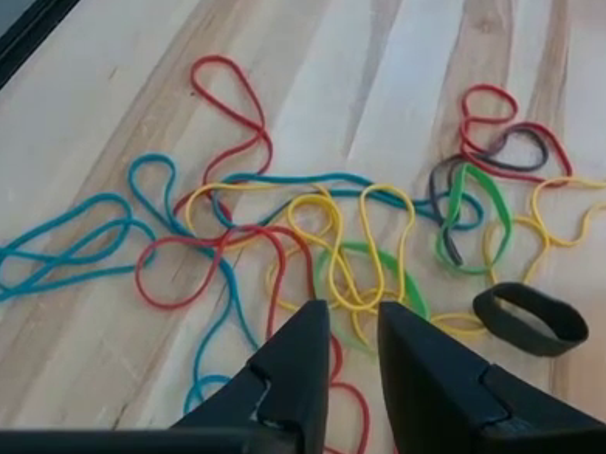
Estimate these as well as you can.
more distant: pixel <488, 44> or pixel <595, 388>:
pixel <488, 44>
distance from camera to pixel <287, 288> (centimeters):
24
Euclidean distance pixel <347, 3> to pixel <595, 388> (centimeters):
29
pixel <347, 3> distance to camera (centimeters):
36
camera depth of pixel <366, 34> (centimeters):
34
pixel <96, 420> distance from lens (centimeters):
20
